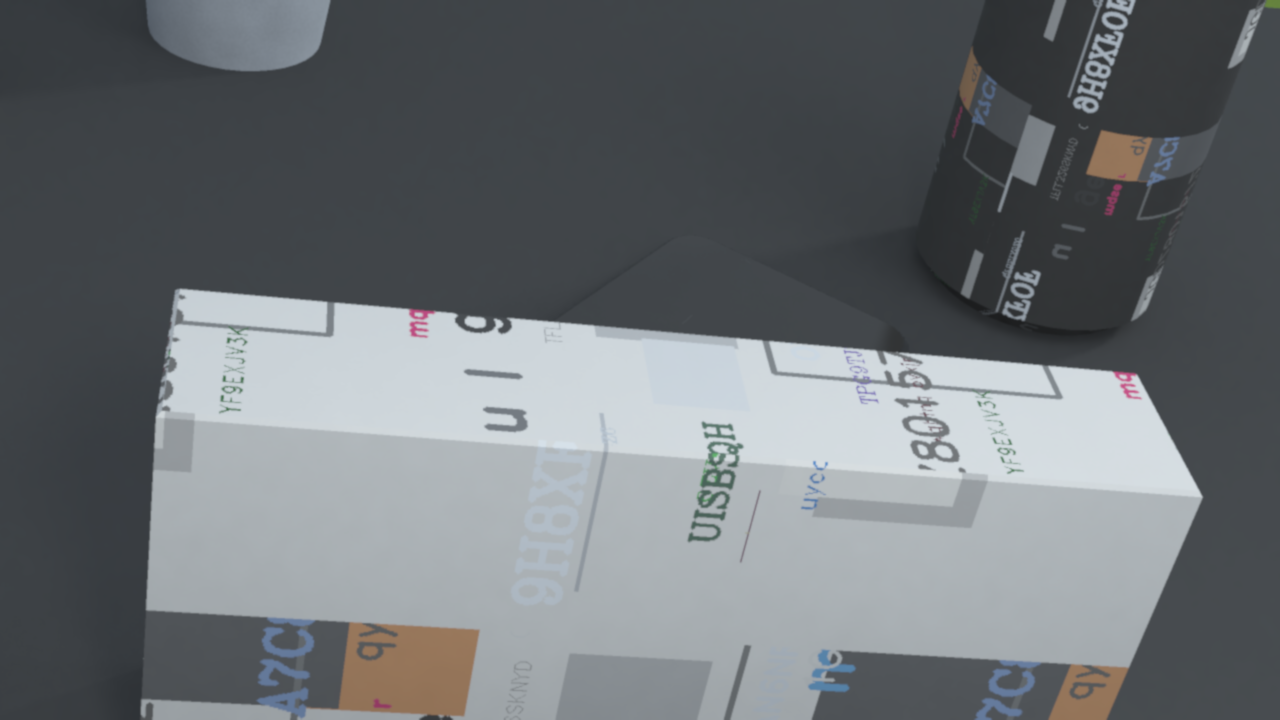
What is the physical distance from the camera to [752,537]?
344mm

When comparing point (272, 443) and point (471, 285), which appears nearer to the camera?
point (272, 443)

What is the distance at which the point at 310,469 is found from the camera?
1.065ft

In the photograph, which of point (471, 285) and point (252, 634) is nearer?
point (252, 634)

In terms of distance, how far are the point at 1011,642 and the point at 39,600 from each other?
0.20 meters

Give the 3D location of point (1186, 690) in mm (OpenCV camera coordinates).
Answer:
(124, 75, 446)

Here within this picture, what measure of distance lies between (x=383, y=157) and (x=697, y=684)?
0.26m

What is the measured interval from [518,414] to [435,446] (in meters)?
0.02

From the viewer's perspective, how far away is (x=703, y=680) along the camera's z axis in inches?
14.27

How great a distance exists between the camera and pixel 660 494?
336 millimetres

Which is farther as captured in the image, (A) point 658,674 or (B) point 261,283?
(B) point 261,283

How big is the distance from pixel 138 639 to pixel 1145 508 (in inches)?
7.90

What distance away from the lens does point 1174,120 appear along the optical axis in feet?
1.71

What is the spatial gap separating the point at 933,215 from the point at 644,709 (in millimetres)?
245

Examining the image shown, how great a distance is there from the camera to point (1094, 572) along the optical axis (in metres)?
0.36

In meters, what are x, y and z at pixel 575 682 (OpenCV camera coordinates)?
(-0.012, 0.059, 0.359)

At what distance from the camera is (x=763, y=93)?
0.66 m

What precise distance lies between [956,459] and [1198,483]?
19.4 cm

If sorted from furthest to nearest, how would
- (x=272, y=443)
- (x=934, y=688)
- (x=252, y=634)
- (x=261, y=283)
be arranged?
(x=261, y=283) > (x=934, y=688) > (x=252, y=634) > (x=272, y=443)

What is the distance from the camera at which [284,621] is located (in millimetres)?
343

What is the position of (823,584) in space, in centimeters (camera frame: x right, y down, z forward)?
(3.3, 4.0, 35.2)

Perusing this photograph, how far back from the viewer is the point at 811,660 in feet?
1.19

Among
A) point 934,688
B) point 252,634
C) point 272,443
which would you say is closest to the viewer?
point 272,443
